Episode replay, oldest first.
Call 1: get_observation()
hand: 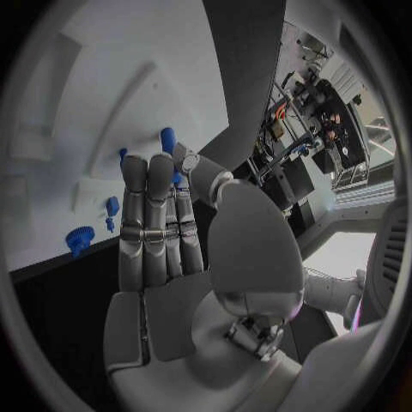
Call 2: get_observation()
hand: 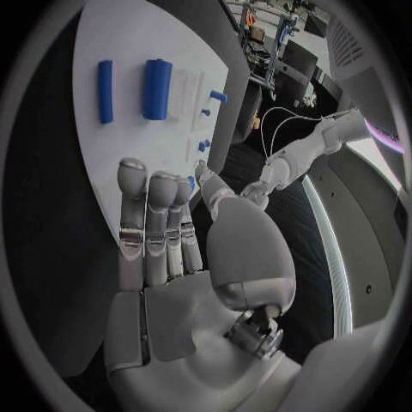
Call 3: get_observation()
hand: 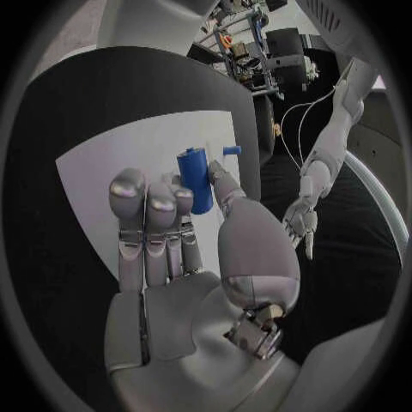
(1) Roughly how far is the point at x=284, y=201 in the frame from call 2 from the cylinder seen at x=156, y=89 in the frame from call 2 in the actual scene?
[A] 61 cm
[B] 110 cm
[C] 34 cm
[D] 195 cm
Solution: D
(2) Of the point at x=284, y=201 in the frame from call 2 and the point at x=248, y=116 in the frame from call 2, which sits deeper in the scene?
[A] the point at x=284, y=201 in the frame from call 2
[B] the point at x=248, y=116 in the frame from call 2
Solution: A
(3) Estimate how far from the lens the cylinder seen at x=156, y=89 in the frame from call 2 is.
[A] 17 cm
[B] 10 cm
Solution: B
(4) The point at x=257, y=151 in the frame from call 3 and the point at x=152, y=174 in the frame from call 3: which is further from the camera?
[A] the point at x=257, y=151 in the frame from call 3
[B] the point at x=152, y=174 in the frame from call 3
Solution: A
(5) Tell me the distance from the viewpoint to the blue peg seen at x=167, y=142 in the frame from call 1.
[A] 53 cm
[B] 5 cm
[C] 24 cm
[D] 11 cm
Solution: D
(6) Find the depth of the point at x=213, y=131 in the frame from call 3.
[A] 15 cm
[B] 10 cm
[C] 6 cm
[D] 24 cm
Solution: D
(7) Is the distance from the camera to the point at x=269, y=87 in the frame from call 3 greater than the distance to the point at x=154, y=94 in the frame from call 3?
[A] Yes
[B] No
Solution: A
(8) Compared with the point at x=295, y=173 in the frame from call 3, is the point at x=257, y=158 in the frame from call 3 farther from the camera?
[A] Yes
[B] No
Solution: B
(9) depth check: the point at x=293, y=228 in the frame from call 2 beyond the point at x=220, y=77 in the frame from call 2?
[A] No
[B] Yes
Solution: B
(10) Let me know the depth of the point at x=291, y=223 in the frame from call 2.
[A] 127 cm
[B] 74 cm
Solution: A
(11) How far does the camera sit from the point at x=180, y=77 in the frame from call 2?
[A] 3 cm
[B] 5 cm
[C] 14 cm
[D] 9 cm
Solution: C
